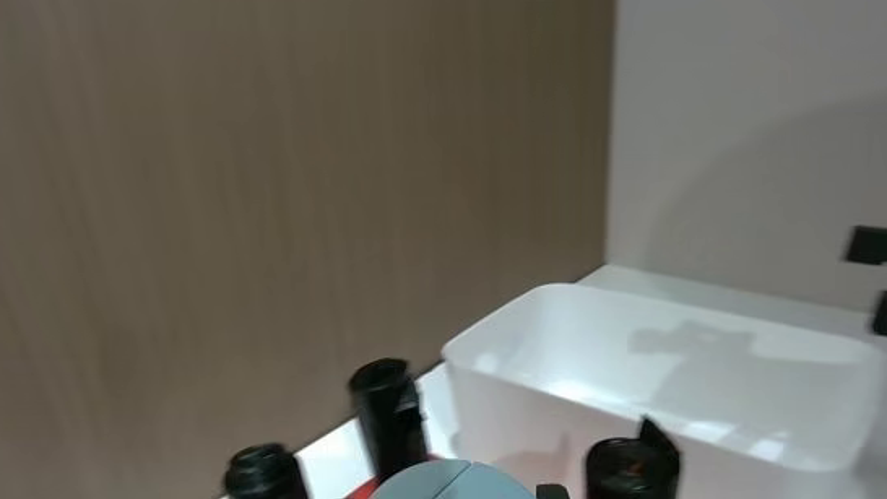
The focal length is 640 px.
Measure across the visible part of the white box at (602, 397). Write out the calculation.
Physical size: about 29.1 cm
Edges: (445, 345), (849, 479)
Size in the image = sqrt((849 - 445)^2 + (479 - 345)^2) = 426 px
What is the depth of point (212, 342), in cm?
52.3
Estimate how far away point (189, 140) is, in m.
0.47
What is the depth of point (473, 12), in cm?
66.0
